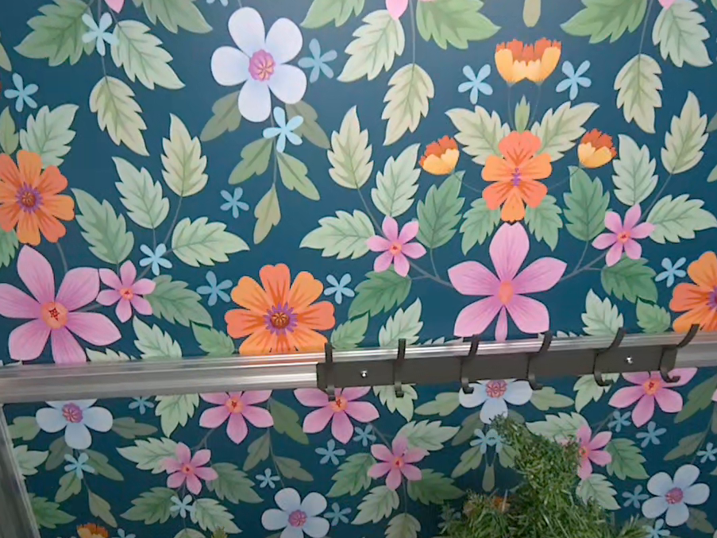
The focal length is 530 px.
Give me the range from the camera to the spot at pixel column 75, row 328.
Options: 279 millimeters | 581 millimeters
581 millimeters

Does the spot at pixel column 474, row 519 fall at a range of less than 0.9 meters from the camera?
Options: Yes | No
Yes

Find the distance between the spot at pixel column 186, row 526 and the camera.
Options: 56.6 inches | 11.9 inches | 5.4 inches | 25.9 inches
25.9 inches

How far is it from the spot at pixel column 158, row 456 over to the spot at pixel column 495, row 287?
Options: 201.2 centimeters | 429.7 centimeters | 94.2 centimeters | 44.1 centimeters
44.1 centimeters

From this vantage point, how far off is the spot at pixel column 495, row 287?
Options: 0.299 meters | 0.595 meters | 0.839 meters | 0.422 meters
0.595 meters

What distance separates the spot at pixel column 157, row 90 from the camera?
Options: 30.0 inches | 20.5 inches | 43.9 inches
20.5 inches

